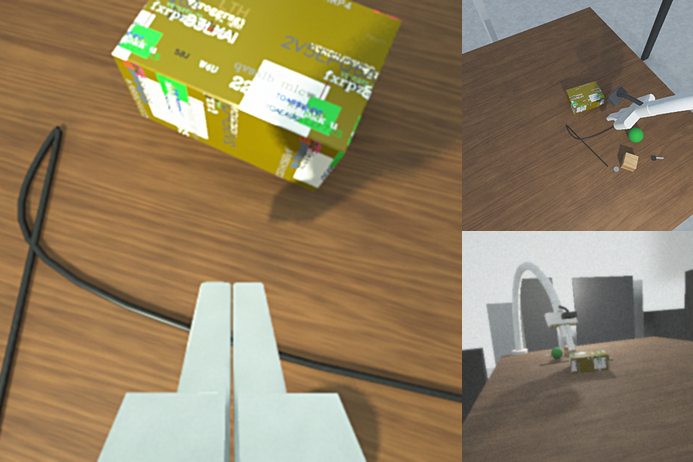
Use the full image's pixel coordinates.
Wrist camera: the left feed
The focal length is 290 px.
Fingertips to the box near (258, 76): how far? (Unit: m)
approx 0.114m
